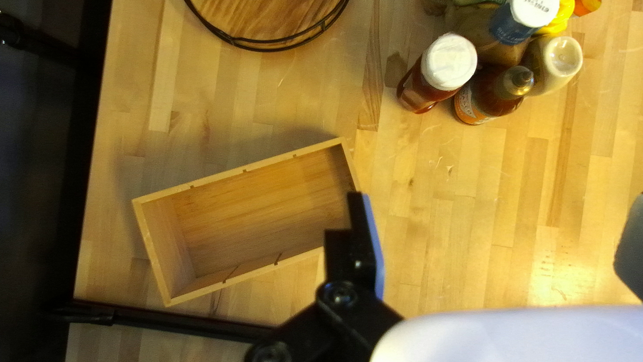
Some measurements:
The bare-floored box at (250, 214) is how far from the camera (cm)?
61.1cm.
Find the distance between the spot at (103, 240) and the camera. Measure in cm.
62.2cm.
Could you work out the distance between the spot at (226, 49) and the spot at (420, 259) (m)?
0.386m.
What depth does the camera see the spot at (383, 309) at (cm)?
10.2cm.
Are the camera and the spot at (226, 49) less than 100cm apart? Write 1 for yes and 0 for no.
1
